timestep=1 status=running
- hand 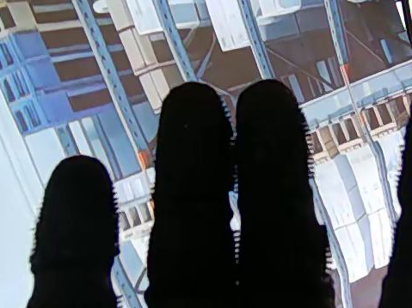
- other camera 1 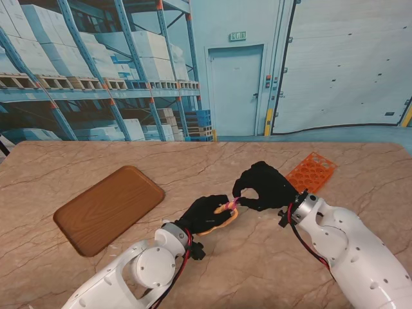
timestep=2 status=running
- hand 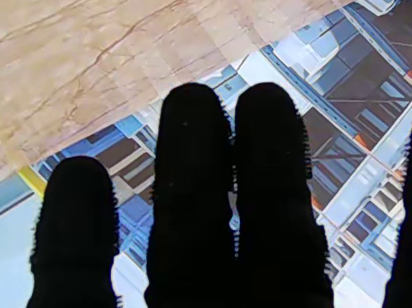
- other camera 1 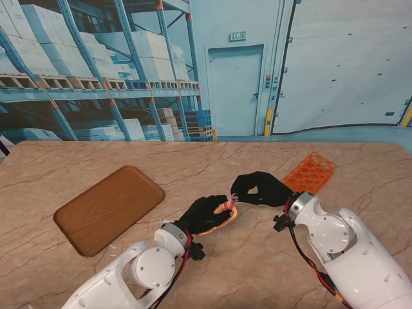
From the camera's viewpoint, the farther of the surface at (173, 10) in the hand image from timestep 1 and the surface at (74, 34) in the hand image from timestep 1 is the surface at (173, 10) in the hand image from timestep 1.
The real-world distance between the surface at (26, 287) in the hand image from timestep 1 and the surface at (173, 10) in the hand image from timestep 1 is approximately 13.4in.
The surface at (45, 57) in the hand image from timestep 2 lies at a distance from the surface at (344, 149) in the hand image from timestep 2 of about 17.2in.
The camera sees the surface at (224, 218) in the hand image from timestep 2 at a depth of 4.4in.
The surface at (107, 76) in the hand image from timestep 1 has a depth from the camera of 19.8in.
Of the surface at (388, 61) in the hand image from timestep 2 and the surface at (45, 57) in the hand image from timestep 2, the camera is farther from the surface at (388, 61) in the hand image from timestep 2.
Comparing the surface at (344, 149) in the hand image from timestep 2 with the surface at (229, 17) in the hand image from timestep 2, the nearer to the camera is the surface at (229, 17) in the hand image from timestep 2.
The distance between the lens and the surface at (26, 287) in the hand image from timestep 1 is 16.9in.
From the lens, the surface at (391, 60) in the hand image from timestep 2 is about 31.2in away.
